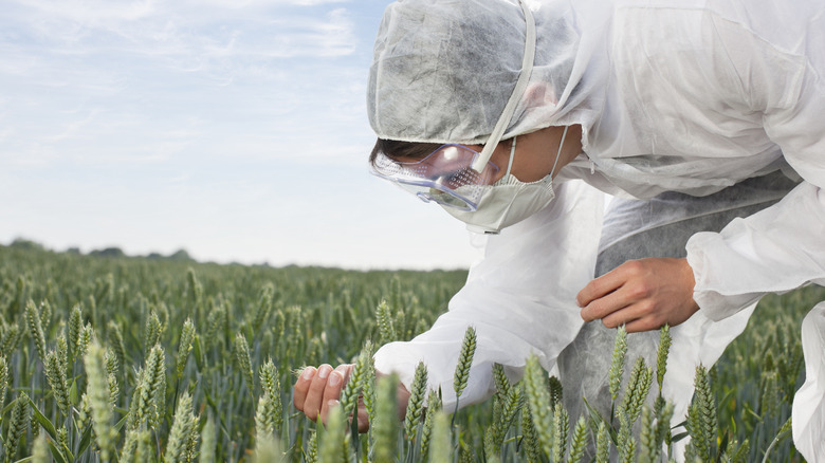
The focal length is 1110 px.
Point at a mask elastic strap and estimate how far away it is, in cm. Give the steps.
Pixel: (558, 151)
Edge pixels: (550, 177), (568, 126)
Size in pixels = sqrt((568 - 550)^2 + (177 - 126)^2) = 54 px
Physical size: about 5.7 cm
Depth = focal length * physical size / size in pixels = 1110 * 5.7 / 54 = 117.2 cm
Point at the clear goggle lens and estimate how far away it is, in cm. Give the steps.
Pixel: (440, 176)
Edge pixels: (373, 169), (492, 181)
Size in pixels = sqrt((492 - 373)^2 + (181 - 169)^2) = 120 px
Physical size: about 12.3 cm
Depth = focal length * physical size / size in pixels = 1110 * 12.3 / 120 = 113.8 cm
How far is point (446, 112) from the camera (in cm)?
110.0
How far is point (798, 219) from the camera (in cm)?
108.2
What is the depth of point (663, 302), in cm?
109.9
